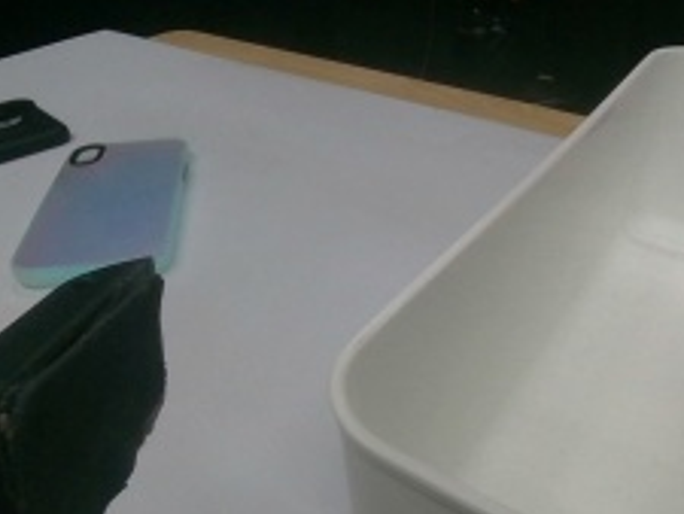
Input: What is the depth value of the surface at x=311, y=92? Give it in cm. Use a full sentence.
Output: Seen from the camera, the surface at x=311, y=92 lies at a depth of 52.6 centimetres.
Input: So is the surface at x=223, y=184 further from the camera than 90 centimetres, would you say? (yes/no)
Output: No.
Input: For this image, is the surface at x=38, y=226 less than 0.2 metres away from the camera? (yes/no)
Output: No.
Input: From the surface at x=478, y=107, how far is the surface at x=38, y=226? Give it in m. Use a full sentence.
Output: The surface at x=478, y=107 and the surface at x=38, y=226 sit about 0.348 metres from each other.
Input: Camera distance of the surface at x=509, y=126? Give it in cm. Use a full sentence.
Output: Measured from the camera, the surface at x=509, y=126 is 46.2 centimetres away.
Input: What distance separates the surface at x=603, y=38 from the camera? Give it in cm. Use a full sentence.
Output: The camera sees the surface at x=603, y=38 at a depth of 173.2 centimetres.
